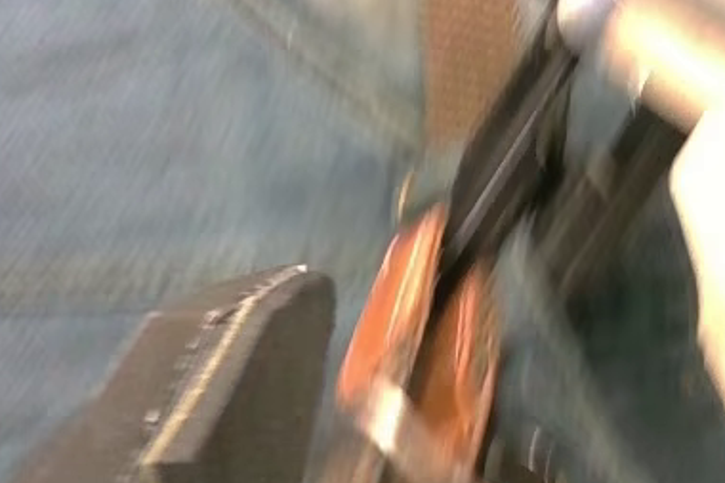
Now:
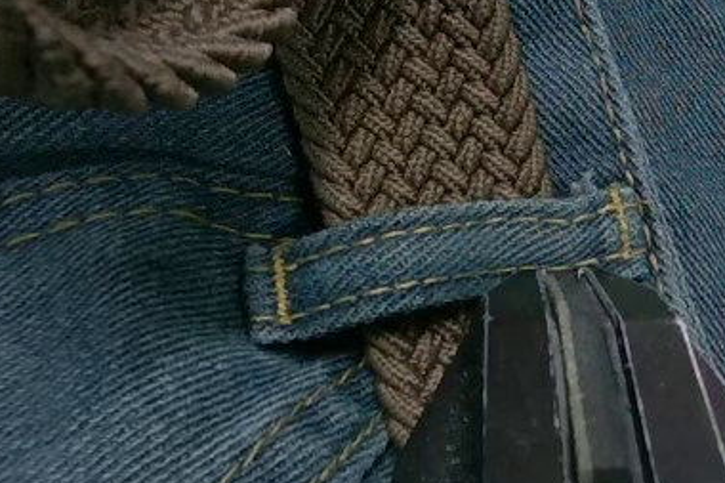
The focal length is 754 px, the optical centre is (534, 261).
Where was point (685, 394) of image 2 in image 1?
on the gripper
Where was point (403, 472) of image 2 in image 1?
on the gripper
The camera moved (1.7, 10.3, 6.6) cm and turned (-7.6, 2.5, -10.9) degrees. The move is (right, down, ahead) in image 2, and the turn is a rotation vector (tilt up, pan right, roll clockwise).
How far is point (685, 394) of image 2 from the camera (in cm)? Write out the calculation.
In image 1: it moves with the camera, so can't triangulate
Depth: about 6.5 cm
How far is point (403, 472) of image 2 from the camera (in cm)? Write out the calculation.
In image 1: it moves with the camera, so can't triangulate
Depth: about 6.2 cm
